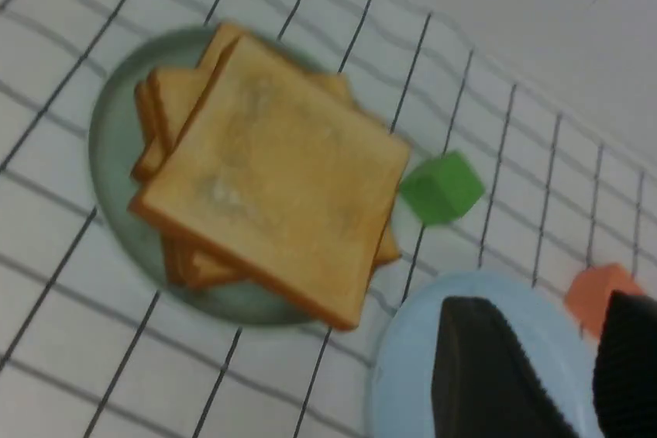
(1) Estimate the green cube's real width, not how big it looks in the image.
Solution: 1.8 in
(2) In this image, is the slice at (270, 189) narrower than 9 in? Return a boolean.
Solution: true
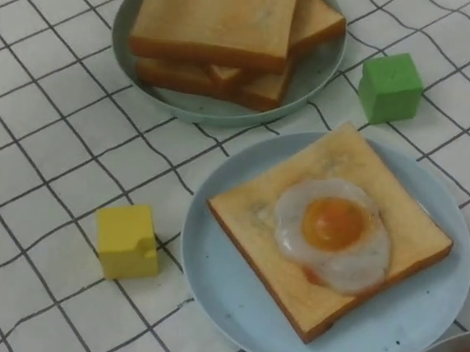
(3) Estimate the yellow cube at (125, 221)'s real width, not how big it looks in the image.
Solution: 1.4 in
